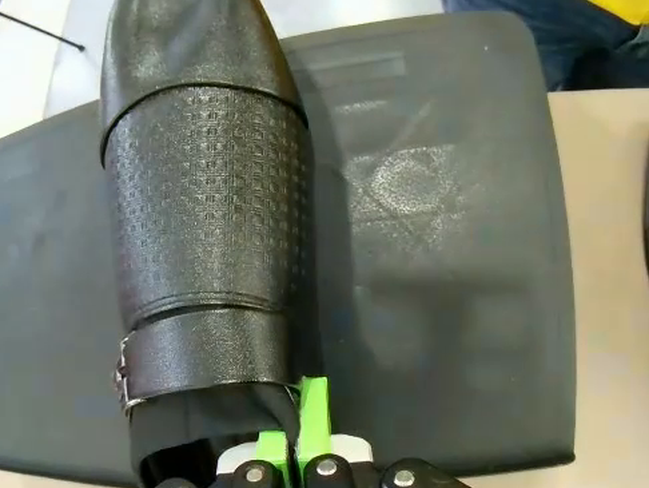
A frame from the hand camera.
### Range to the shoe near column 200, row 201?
13.6 cm

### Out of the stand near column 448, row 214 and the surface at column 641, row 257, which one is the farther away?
the surface at column 641, row 257

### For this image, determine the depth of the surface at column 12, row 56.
196.2 cm

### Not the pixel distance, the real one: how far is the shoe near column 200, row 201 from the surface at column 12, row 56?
255.4 cm

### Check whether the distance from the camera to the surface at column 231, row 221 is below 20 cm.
yes

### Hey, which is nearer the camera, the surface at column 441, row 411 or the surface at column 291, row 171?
the surface at column 291, row 171

